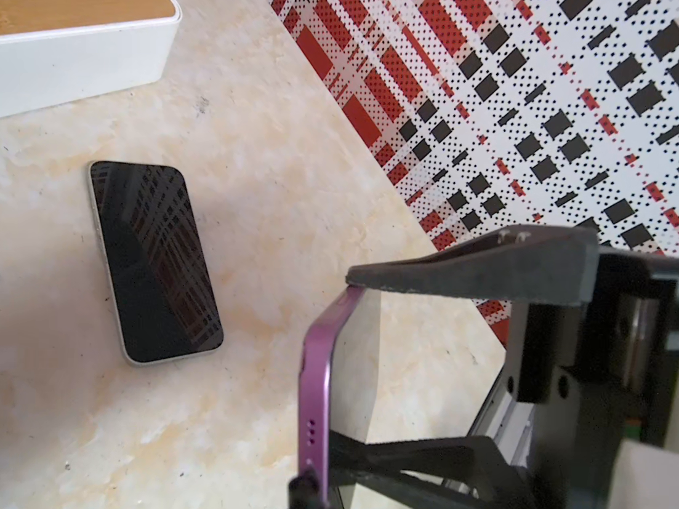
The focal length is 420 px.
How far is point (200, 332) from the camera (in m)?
0.30
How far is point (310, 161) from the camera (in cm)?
45.8
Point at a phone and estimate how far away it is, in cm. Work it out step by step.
Pixel: (161, 287)
Edges: (135, 164), (177, 358)
Span in the image = √((177 − 135)² + (358 − 164)²) = 198 px
Actual span ≈ 14.5 cm
Distance = focal length × actual span ÷ span in the image = 420 × 14.5 ÷ 198 = 30.8 cm
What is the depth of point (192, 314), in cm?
30.0
